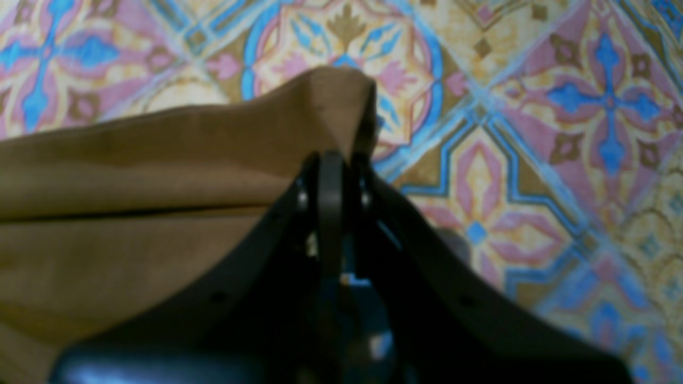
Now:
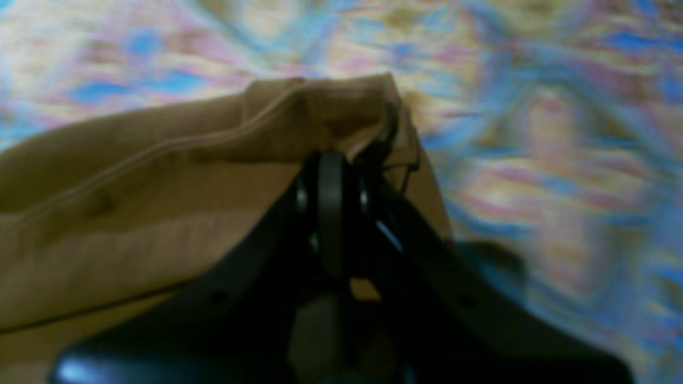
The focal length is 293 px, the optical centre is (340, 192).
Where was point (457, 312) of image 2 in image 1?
on the gripper
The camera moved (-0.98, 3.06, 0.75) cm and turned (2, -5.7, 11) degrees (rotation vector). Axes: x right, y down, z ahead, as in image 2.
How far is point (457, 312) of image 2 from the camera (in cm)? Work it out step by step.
Same point in image 1: it moves with the camera, so can't triangulate
Depth: about 5.4 cm
